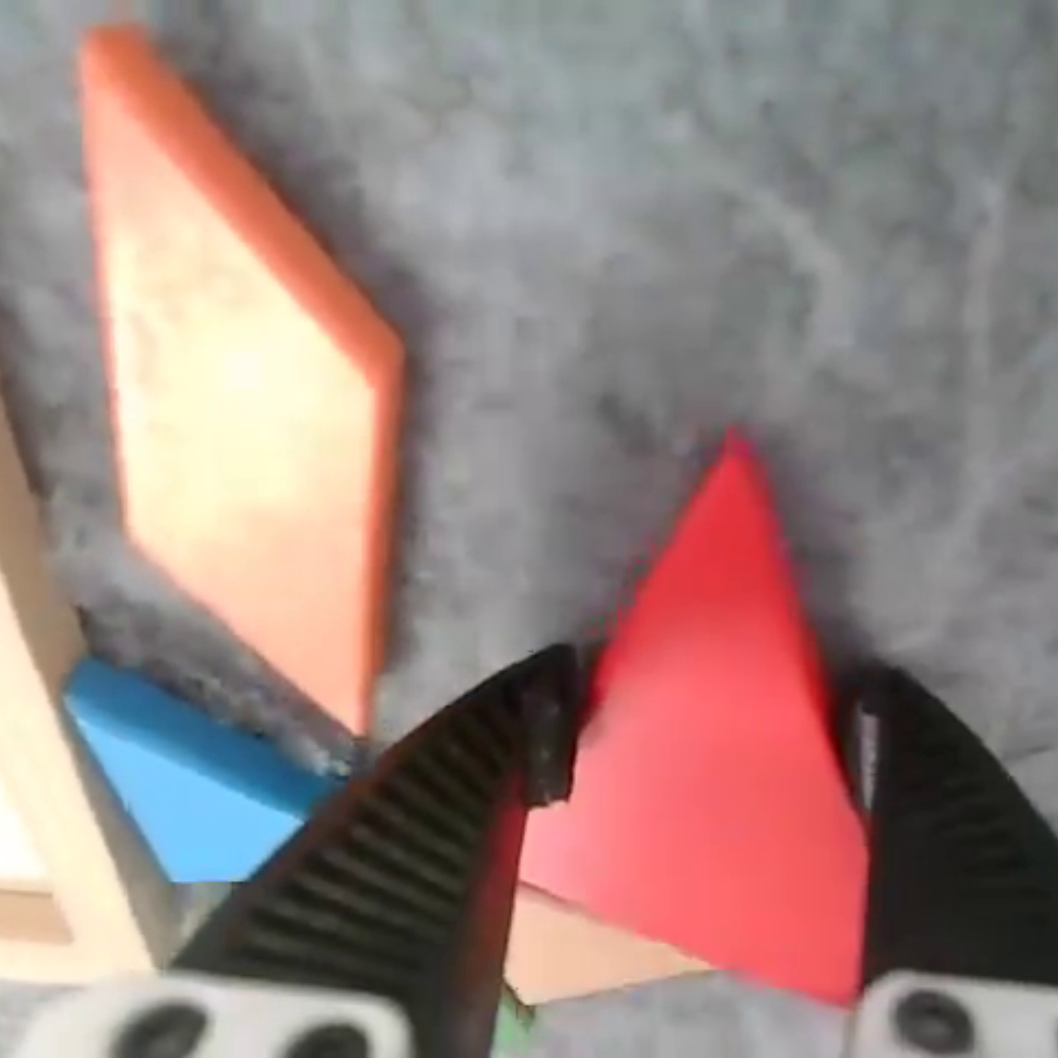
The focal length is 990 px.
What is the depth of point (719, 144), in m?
0.090
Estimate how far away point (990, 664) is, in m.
0.119
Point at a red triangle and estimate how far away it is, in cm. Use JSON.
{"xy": [713, 706], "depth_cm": 11.3}
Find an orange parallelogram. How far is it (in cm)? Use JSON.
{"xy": [239, 397], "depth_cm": 9.7}
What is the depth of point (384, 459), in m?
0.101
